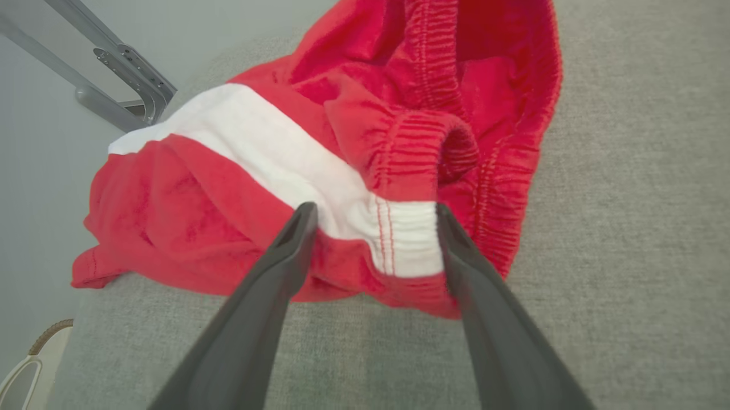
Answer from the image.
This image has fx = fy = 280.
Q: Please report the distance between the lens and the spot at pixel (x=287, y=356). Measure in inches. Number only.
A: 4.7
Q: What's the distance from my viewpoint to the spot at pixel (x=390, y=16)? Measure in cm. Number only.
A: 13.4
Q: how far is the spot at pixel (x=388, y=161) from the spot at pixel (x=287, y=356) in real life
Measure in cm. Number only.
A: 9.6
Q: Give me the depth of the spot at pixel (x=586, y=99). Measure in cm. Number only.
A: 13.8
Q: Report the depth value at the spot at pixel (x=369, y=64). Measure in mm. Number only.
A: 155
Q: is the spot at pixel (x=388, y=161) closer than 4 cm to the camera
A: No.
